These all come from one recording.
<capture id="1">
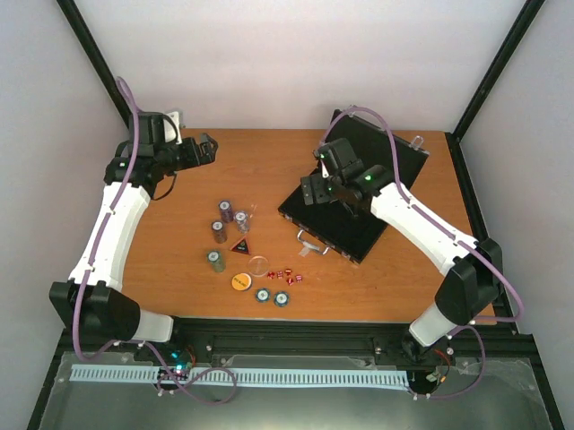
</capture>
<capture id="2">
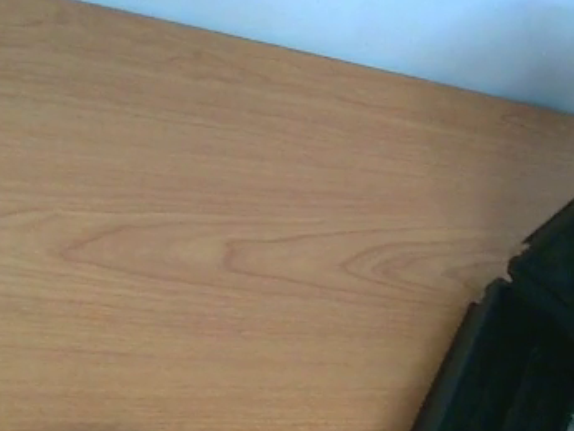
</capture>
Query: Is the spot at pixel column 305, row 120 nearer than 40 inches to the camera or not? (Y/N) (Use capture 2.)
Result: Y.
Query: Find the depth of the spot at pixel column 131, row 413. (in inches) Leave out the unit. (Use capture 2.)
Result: 14.8
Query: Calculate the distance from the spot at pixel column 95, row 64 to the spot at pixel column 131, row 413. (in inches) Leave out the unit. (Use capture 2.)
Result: 10.0
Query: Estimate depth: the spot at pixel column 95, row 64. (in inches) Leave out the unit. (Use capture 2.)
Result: 18.8
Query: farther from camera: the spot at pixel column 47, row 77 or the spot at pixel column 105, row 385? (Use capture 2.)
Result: spot at pixel column 47, row 77
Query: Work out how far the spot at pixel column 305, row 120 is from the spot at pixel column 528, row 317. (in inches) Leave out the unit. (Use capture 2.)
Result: 9.1
